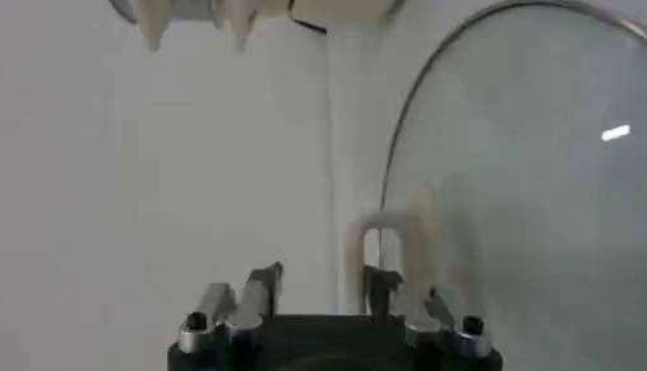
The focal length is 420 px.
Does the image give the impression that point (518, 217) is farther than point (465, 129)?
No

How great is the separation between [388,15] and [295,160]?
0.256 m

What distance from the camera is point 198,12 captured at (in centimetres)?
31.0

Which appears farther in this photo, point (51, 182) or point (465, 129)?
point (51, 182)

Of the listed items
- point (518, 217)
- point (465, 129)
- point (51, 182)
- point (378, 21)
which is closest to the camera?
point (518, 217)

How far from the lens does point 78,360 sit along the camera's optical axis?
48.2 centimetres

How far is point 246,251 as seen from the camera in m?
0.539

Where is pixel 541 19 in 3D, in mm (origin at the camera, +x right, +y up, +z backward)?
(93, 71, -180)

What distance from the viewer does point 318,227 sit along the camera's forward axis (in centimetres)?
56.0

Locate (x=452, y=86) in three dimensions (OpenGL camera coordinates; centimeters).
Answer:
(7.7, 6.0, -25.3)

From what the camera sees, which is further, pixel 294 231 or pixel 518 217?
pixel 294 231

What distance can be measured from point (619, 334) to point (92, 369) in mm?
526

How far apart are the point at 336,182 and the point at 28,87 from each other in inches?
16.54

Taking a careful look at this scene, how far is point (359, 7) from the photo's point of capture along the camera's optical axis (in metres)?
0.331

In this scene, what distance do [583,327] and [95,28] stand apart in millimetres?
624

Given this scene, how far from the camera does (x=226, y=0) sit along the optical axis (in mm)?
280

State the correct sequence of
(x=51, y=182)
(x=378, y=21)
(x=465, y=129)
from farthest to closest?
(x=51, y=182) > (x=378, y=21) > (x=465, y=129)

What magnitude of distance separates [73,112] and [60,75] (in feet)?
0.181

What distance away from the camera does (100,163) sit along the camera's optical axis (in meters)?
0.522

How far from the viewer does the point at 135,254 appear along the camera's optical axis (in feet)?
1.682

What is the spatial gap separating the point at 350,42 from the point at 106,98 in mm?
326

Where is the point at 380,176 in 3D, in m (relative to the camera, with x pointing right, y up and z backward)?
(0.052, 0.008, -0.387)

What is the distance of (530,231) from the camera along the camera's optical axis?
0.626ft
